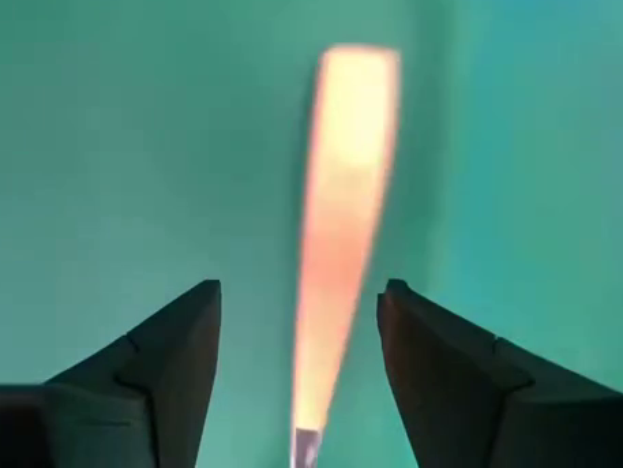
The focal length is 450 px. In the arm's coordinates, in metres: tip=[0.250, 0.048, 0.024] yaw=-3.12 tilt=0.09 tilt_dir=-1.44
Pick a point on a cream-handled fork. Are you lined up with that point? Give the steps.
Cream-handled fork: pixel (341, 210)
Going straight down, the gripper lands at: (292, 269)
Error right in the picture ≈ 0.013 m
Error up in the picture ≈ 0.018 m
Picture right, in the arm's axes = (cos(yaw), sin(yaw)) = (cos(-3.12), sin(-3.12)) = (-1.000, -0.022)
Picture up, in the arm's axes = (-sin(yaw), cos(yaw)) = (0.022, -1.000)
Move = error right × picture right + error up × picture up = 0.013 × (-1.000, -0.022) + 0.018 × (0.022, -1.000) = (-0.013, -0.018) m
Goal = tip + move = (0.250, 0.048) + (-0.013, -0.018) = (0.237, 0.030) m
Distance to move = √((-0.013)² + (-0.018)²) = 0.022 m
Lined up (within 0.02 m)? 0.022 ≥ 0.02, so no
